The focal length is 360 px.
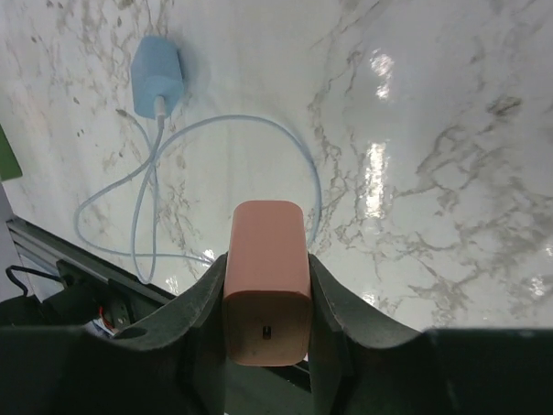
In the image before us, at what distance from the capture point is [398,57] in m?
0.187

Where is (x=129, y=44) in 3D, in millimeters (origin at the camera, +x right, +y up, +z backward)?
(-125, 139, -304)

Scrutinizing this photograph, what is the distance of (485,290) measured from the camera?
0.204 m

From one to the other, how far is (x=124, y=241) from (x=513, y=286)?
1.314ft

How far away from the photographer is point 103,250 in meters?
0.483

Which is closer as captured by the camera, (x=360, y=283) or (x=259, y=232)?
(x=259, y=232)

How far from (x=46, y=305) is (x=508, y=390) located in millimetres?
586

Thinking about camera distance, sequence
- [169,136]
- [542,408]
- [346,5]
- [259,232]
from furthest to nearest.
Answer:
[169,136] → [346,5] → [259,232] → [542,408]

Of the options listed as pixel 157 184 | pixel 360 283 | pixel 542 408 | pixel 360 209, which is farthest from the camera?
pixel 157 184

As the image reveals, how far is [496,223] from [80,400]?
0.669ft

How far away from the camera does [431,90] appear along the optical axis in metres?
0.184

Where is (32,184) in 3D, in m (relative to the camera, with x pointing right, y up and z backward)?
(-0.381, 0.036, -0.551)

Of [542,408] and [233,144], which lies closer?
[542,408]

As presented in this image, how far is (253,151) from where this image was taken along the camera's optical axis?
0.876ft

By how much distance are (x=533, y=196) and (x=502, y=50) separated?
7.0 cm

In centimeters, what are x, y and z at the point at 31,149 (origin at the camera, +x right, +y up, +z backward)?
(-35.0, 8.2, -50.5)

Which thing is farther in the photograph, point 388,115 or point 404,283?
point 404,283

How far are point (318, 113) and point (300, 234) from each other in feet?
0.408

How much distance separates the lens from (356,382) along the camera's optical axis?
2.42 inches

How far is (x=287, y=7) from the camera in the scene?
0.212 m

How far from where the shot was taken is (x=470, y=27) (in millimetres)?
165

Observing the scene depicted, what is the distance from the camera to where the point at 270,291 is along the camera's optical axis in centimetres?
10.3

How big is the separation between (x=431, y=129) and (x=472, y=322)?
0.120m
